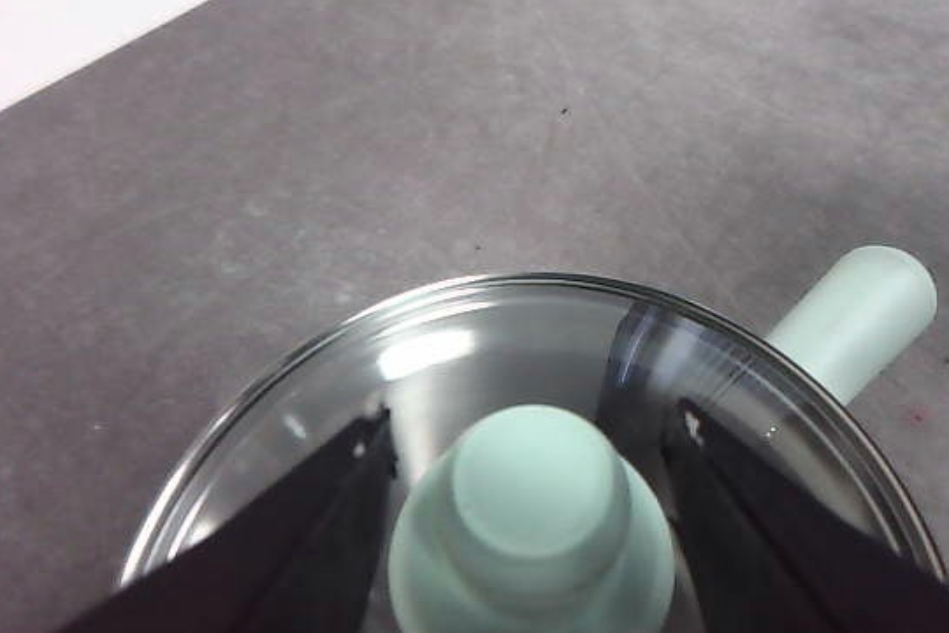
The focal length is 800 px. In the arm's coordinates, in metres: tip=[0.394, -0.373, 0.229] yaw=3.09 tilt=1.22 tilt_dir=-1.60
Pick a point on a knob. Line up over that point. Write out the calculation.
Knob: at (533, 538)
Where the gripper would land: (539, 455)
Gap right in the image ≈ -0.001 m
Gap up in the image ≈ -0.013 m
Image right, in the arm's axes = (cos(yaw), sin(yaw)) = (cos(3.09), sin(3.09)) = (-0.999, 0.052)
Image up, in the arm's axes = (-sin(yaw), cos(yaw)) = (-0.052, -0.999)
Move = gap right * image right + gap up * image up = -0.001 * (-0.999, 0.052) + (-0.013) * (-0.052, -0.999) = (0.002, 0.013) m
Goal = tip + move = (0.394, -0.373) + (0.002, 0.013) = (0.396, -0.360) m
Length of the move = sqrt(0.002^2 + 0.013^2) = 0.013 m
Lined up already (within 0.02 m)? 0.013 < 0.02, so yes
